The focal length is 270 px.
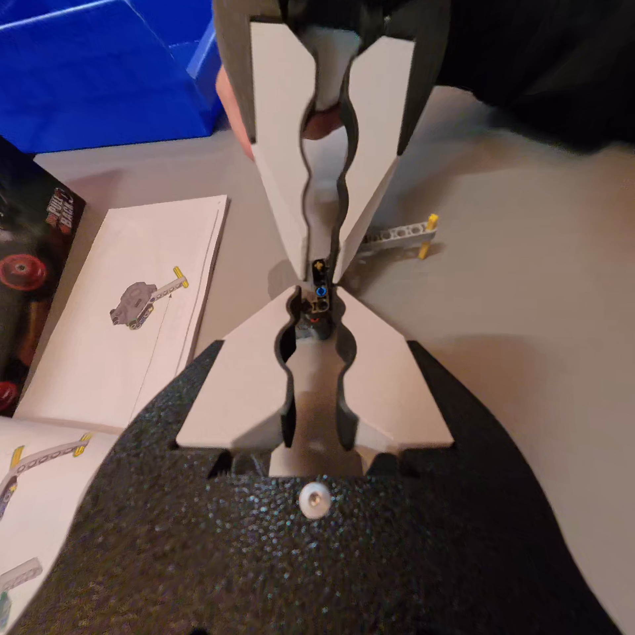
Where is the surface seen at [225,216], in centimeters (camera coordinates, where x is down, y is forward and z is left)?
(-8.6, 22.7, 7.9)

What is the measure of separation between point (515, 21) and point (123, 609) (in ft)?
0.871

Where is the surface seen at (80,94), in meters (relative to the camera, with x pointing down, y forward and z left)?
(-0.206, 0.247, 0.220)

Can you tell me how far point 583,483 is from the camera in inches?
4.78

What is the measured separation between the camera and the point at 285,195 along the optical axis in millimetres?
119

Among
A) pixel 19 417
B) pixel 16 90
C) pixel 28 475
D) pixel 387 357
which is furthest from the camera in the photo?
pixel 16 90

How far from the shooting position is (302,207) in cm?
12.5

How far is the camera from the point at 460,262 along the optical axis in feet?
0.565

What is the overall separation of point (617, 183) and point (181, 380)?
27.2cm

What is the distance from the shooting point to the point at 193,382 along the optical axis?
79 mm

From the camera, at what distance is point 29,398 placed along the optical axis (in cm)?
19.3

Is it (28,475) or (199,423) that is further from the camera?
(28,475)

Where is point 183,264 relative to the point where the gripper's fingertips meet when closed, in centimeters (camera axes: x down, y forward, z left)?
(-2.8, 6.2, 10.8)

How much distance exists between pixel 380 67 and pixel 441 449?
0.463ft

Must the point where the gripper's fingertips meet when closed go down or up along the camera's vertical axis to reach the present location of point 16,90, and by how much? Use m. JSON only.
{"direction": "up", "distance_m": 0.199}

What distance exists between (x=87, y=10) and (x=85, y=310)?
0.210m

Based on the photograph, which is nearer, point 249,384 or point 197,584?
point 197,584

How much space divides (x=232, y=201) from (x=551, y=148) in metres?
0.245

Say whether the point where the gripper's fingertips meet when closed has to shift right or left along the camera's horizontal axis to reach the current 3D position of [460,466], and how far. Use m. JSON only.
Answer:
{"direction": "right", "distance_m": 0.032}

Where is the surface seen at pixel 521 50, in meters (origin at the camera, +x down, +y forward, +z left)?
(-0.154, 0.153, -0.117)

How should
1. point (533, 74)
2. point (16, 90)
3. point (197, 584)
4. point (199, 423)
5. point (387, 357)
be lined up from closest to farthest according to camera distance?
point (197, 584)
point (199, 423)
point (387, 357)
point (533, 74)
point (16, 90)

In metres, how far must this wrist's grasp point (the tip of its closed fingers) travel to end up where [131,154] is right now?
0.293

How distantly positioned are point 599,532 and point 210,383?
173 mm

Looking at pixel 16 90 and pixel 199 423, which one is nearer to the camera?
pixel 199 423

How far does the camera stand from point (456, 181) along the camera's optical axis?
0.644 feet

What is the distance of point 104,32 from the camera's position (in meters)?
0.196

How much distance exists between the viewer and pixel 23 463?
0.454 ft
